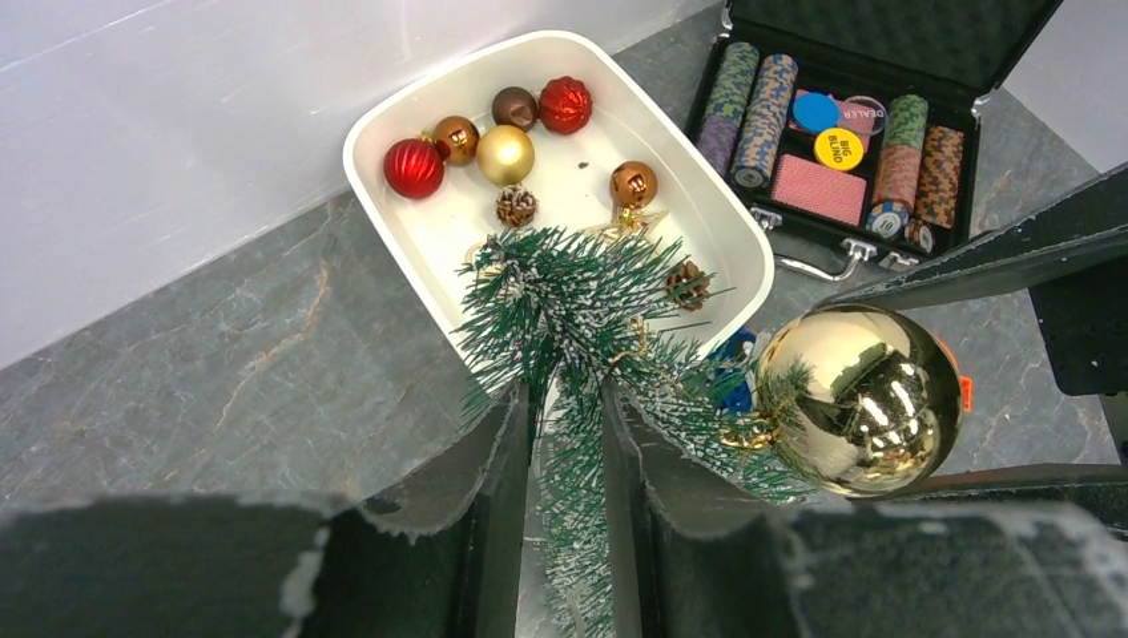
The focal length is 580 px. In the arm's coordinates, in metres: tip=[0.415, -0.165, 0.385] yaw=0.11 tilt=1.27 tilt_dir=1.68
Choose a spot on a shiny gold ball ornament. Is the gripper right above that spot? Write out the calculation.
Shiny gold ball ornament: pixel (632, 178)
Where the gripper would land: (564, 507)
Offset right in the picture ~ 0.066 m
Offset up in the picture ~ 0.300 m
Picture right, in the arm's axes = (cos(yaw), sin(yaw)) = (cos(0.11), sin(0.11)) = (0.994, 0.110)
Picture up, in the arm's axes = (-sin(yaw), cos(yaw)) = (-0.110, 0.994)
Move = offset right * picture right + offset up * picture up = 0.066 * (0.994, 0.110) + 0.300 * (-0.110, 0.994) = (0.033, 0.305) m
New position = tip + move = (0.415, -0.165) + (0.033, 0.305) = (0.448, 0.140) m
Length of the move = sqrt(0.033**2 + 0.305**2) = 0.307 m
Lined up (within 0.02 m)? 0.307 >= 0.02, so no
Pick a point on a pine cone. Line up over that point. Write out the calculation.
Pine cone: pixel (687, 279)
Where the gripper would land: (564, 507)
Offset right in the picture ~ 0.113 m
Offset up in the picture ~ 0.197 m
Picture right, in the arm's axes = (cos(yaw), sin(yaw)) = (cos(0.11), sin(0.11)) = (0.994, 0.110)
Picture up, in the arm's axes = (-sin(yaw), cos(yaw)) = (-0.110, 0.994)
Move = offset right * picture right + offset up * picture up = 0.113 * (0.994, 0.110) + 0.197 * (-0.110, 0.994) = (0.091, 0.208) m
New position = tip + move = (0.415, -0.165) + (0.091, 0.208) = (0.506, 0.043) m
Length of the move = sqrt(0.091**2 + 0.208**2) = 0.227 m
Already lined up (within 0.02 m)? 0.227 >= 0.02, so no
